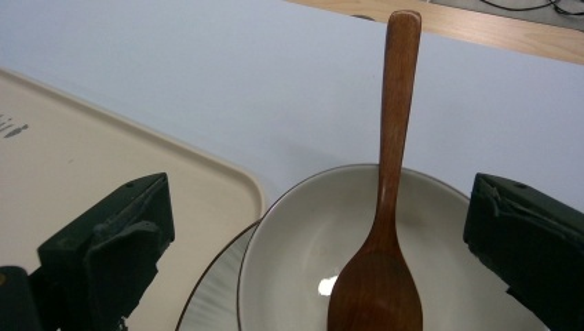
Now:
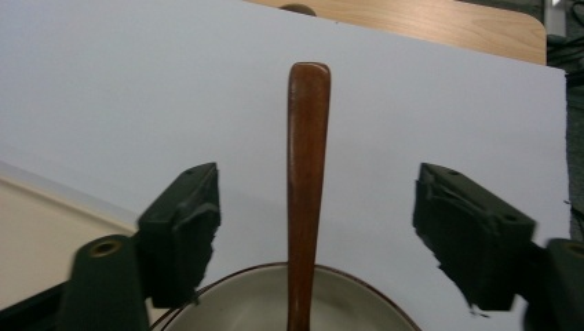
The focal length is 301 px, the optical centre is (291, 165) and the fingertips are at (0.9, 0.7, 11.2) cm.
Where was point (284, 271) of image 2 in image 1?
[373, 170]
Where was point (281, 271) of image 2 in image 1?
[370, 171]
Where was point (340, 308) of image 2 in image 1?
[414, 227]
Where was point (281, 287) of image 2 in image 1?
[368, 188]
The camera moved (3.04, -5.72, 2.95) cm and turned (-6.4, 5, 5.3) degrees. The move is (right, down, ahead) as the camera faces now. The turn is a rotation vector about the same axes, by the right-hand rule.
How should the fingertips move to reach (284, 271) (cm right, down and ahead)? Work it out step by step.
Match in image 1: (373, 170)
Lens distortion: small
With the camera's turn undone = (373, 170) rotated by (6.4, -5, -5.3) degrees = (344, 130)
Parallax in y = 130 - 271 = -141 px
Pixels from centre = 130 - 165 = -35 px
Depth = (focal length * move down - pixels from centre * move ahead) / parallax = (301 * (-5.72) - (-35) * 2.95) / (-141) = (-1721.72 - (-103.25)) / (-141) = -1618.47 / (-141) = 11.5 cm
Right of the camera = (x - centre x) * depth / focal length = (284 - 291) * 11.5 / 301 = -0.3 cm
Down from the camera = (y - centre y) * depth / focal length = (271 - 165) * 11.5 / 301 = 4.0 cm
From the fingertips = (right, down, depth) - fingertips = (-0.3, 4.0, 11.5) - (0.9, 0.7, 11.2) = (-1.2, 3.3, 0.3) cm
Would closing now pinch that exact spot? no
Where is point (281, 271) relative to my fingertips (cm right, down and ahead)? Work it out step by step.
Match in image 1: (370, 171)
Lens distortion: small
With the camera's turn undone = (370, 171) rotated by (6.4, -5, -5.3) degrees = (341, 131)
Parallax in y = 131 - 271 = -140 px
Pixels from centre = 131 - 165 = -34 px
Depth = (focal length * move down - pixels from centre * move ahead) / parallax = (301 * (-5.72) - (-34) * 2.95) / (-140) = (-1721.72 - (-100.3)) / (-140) = -1621.42 / (-140) = 11.6 cm
Right of the camera = (x - centre x) * depth / focal length = (281 - 291) * 11.6 / 301 = -0.4 cm
Down from the camera = (y - centre y) * depth / focal length = (271 - 165) * 11.6 / 301 = 4.1 cm
From the fingertips = (right, down, depth) - fingertips = (-0.4, 4.1, 11.6) - (0.9, 0.7, 11.2) = (-1.3, 3.4, 0.4) cm
Would closing now pinch that exact spot? no
